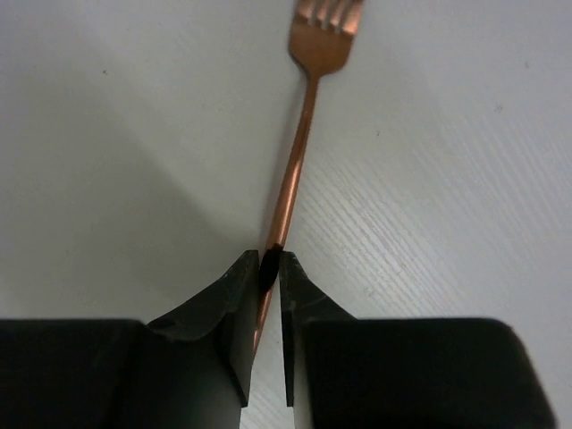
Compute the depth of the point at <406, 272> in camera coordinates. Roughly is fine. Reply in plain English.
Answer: Its depth is about 7 inches.
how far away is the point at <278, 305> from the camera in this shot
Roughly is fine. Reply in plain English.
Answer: About 6 inches.
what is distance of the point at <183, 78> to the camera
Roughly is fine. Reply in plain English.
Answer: Around 6 inches.
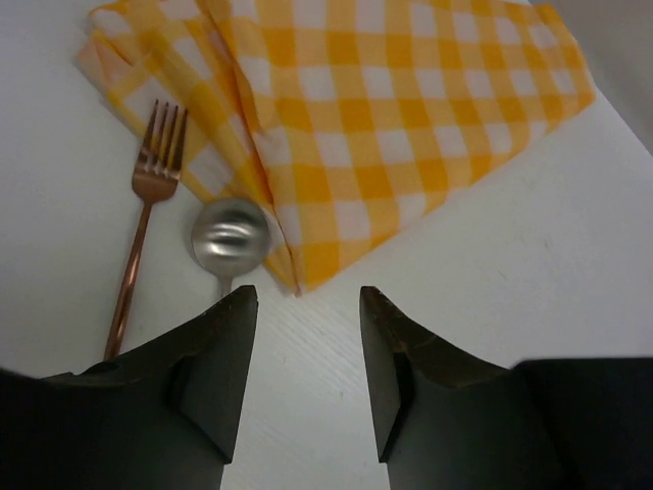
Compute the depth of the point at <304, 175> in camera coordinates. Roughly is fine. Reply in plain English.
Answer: Its depth is about 10 inches.
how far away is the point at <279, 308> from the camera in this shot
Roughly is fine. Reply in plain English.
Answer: About 10 inches.
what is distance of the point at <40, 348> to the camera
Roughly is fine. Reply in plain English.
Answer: Around 8 inches.
